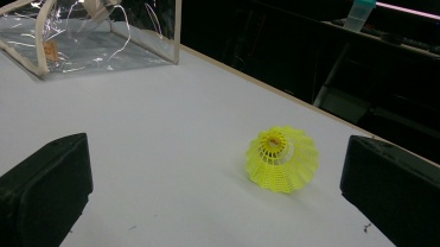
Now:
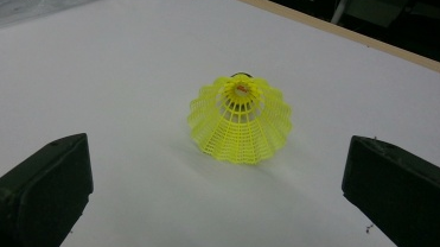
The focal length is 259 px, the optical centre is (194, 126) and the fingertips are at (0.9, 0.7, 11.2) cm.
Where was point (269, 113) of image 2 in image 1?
[298, 158]
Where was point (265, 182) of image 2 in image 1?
[297, 206]
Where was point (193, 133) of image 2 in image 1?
[248, 165]
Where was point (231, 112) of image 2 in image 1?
[267, 157]
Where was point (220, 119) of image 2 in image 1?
[260, 160]
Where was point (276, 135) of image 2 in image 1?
[305, 173]
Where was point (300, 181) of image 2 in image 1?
[321, 208]
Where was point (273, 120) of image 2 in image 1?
[302, 163]
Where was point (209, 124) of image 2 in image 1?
[255, 161]
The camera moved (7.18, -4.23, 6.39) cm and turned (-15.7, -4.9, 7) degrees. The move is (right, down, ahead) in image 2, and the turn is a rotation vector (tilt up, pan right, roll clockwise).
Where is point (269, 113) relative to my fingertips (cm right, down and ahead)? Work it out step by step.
In image 1: (298, 158)
Lens distortion: small
Corrected for the turn = (298, 158) rotated by (15.7, 4.9, -7) degrees = (325, 71)
Parallax in x = 325 - 269 = 56 px
Pixels from centre = 325 - 194 = 131 px
Depth = (focal length * move right - pixels from centre * move ahead) / parallax = (259 * 7.18 - 131 * 6.39) / 56 = (1859.62 - 837.09) / 56 = 1022.53 / 56 = 18.3 cm
Right of the camera = (x - centre x) * depth / focal length = (269 - 194) * 18.3 / 259 = 5.3 cm
Down from the camera = (y - centre y) * depth / focal length = (113 - 126) * 18.3 / 259 = -0.9 cm
From the fingertips = (right, down, depth) - fingertips = (5.3, -0.9, 18.3) - (0.9, 0.7, 11.2) = (4.4, -1.6, 7.1) cm
Between the fingers? no
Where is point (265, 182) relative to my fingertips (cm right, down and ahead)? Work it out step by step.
In image 1: (297, 206)
Lens distortion: small
Corrected for the turn = (297, 206) rotated by (15.7, 4.9, -7) degrees = (324, 120)
Parallax in y = 120 - 182 = -62 px
Pixels from centre = 120 - 126 = -6 px
Depth = (focal length * move down - pixels from centre * move ahead) / parallax = (259 * (-4.23) - (-6) * 6.39) / (-62) = (-1095.57 - (-38.34)) / (-62) = -1057.23 / (-62) = 17.1 cm
Right of the camera = (x - centre x) * depth / focal length = (265 - 194) * 17.1 / 259 = 4.7 cm
Down from the camera = (y - centre y) * depth / focal length = (182 - 126) * 17.1 / 259 = 3.7 cm
From the fingertips = (right, down, depth) - fingertips = (4.7, 3.7, 17.1) - (0.9, 0.7, 11.2) = (3.8, 3.0, 5.9) cm
Between the fingers? no
